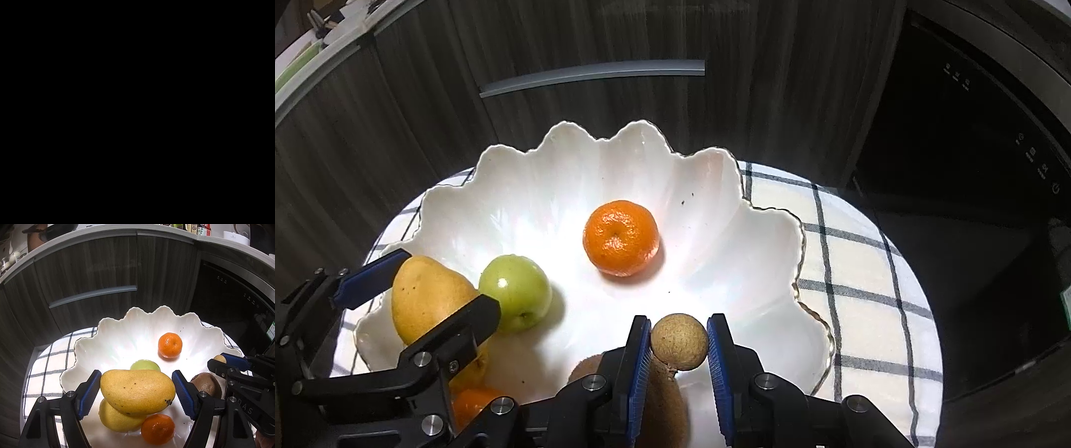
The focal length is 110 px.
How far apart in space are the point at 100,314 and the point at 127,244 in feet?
1.54

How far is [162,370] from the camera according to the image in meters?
0.20

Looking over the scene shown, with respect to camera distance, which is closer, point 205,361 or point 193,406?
point 193,406

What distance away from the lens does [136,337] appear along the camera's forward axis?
0.743 feet

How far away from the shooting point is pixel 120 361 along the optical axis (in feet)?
0.67

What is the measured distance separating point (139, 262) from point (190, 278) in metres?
0.36

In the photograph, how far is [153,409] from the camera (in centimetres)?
8.5

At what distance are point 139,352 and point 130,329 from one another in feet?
0.16

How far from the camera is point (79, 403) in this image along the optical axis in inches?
2.42

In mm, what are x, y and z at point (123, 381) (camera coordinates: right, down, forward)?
(-13, 42, 99)

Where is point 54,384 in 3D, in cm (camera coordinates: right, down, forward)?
(-17.3, 9.9, 17.2)

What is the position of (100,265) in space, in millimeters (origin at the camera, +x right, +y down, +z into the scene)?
(-199, -379, 502)

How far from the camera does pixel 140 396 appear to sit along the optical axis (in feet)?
0.29

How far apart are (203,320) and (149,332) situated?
0.61 meters

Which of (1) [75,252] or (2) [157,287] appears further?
(2) [157,287]

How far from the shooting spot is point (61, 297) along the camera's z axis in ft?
1.83

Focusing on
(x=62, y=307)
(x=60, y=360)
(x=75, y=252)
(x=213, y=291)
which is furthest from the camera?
(x=62, y=307)

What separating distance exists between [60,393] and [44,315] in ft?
2.32

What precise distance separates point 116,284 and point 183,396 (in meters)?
0.66

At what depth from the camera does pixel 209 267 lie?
470 millimetres

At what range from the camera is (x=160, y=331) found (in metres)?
0.24

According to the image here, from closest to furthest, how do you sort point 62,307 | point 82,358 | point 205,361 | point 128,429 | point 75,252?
1. point 128,429
2. point 82,358
3. point 205,361
4. point 75,252
5. point 62,307

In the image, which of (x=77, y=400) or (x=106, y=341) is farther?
(x=106, y=341)
